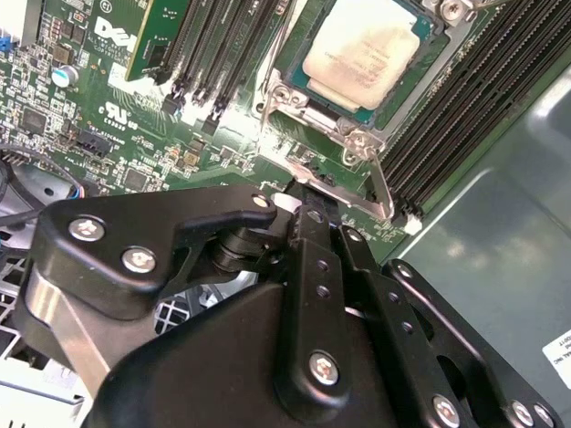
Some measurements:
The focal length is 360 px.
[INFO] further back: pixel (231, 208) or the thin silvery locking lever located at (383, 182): thin silvery locking lever located at (383, 182)
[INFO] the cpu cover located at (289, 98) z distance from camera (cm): 18
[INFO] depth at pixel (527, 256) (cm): 15
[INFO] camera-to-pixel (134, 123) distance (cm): 19
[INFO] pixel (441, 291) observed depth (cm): 19
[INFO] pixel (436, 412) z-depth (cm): 6
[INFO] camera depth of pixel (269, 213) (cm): 11
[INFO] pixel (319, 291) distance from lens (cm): 8
